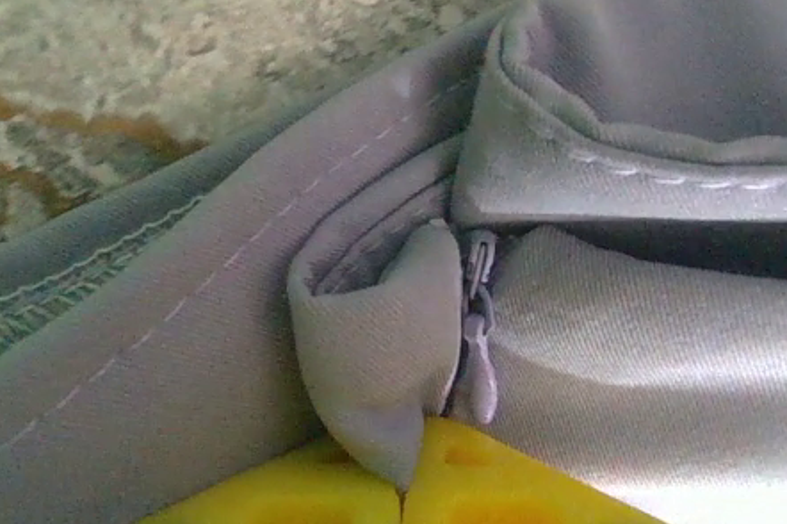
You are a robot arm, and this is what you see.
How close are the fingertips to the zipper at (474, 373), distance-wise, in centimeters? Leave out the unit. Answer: 2.1
